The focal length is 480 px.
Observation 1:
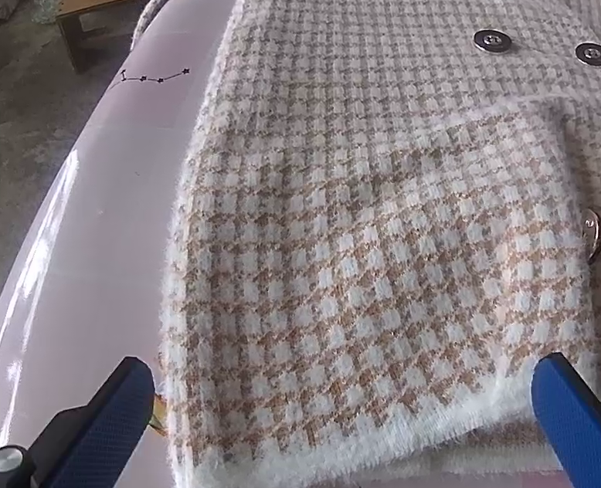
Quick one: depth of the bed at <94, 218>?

Close to 9.8 inches.

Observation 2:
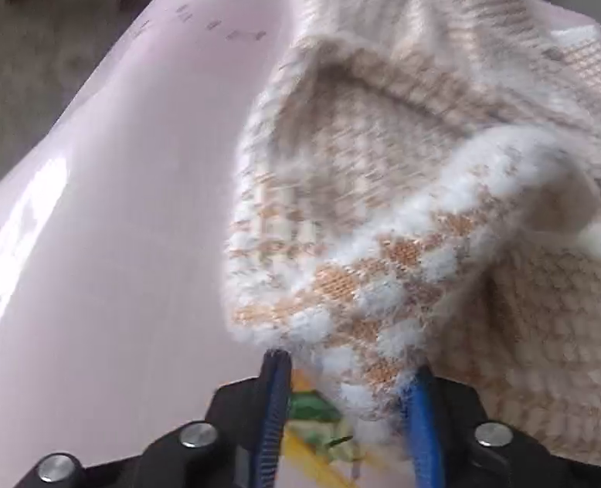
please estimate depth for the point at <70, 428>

About 5.5 inches.

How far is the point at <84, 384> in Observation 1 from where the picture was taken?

The camera is 8.1 inches from the point at <84, 384> in Observation 1.

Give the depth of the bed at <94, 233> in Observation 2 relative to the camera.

It's about 6.9 inches away.

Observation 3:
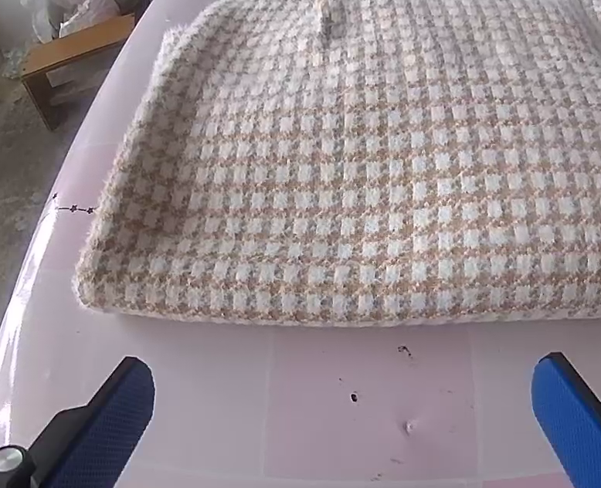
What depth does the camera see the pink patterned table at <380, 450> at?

I'd estimate 7.8 inches.

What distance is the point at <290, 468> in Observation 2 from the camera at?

6.2 inches from the camera.

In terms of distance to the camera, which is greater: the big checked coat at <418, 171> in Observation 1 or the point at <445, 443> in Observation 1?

The big checked coat at <418, 171> in Observation 1, it's more distant.

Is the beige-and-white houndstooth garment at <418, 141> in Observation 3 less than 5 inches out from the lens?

No.

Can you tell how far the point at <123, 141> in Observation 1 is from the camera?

That's 10.8 inches.

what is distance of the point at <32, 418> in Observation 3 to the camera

It's about 8.6 inches away.

